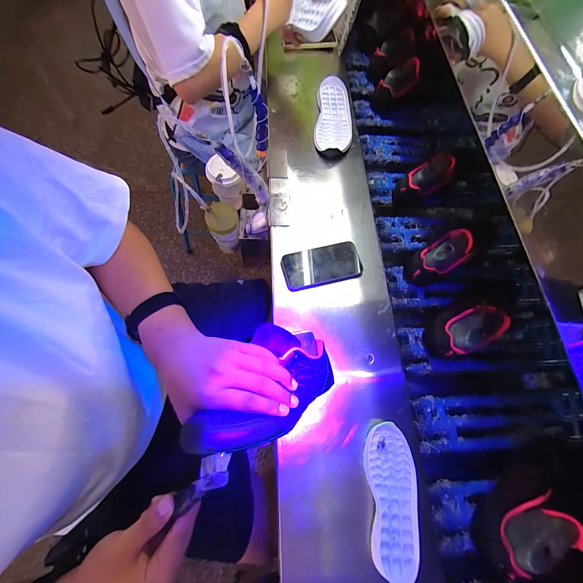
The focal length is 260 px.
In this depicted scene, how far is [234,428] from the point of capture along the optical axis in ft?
0.856

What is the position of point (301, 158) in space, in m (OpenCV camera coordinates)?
(0.026, -0.342, 0.673)

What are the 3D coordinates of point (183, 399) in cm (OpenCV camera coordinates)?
(-11.9, 11.9, 28.8)

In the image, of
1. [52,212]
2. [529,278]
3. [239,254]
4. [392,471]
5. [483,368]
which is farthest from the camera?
[239,254]

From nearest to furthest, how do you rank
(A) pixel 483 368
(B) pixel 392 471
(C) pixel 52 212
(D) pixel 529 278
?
(C) pixel 52 212, (B) pixel 392 471, (A) pixel 483 368, (D) pixel 529 278

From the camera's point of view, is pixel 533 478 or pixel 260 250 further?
pixel 260 250

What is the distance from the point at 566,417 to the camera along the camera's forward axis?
0.532 m

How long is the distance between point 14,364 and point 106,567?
21.5 centimetres

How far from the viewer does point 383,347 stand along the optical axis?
510 millimetres

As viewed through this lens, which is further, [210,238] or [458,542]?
[210,238]

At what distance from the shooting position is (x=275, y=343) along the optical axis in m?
0.356

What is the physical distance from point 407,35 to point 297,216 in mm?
708

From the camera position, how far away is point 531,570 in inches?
14.29

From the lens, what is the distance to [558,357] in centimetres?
57.0

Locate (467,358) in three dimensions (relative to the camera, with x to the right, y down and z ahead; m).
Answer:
(0.373, 0.143, 0.554)

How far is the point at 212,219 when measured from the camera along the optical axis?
0.620 metres

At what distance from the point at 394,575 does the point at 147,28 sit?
1.040 meters

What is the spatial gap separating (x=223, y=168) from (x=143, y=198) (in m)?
1.209

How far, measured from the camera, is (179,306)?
353mm

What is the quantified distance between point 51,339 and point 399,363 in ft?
1.703

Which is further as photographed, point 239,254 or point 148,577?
point 239,254

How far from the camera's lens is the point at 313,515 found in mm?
668

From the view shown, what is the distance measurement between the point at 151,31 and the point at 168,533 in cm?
80.9
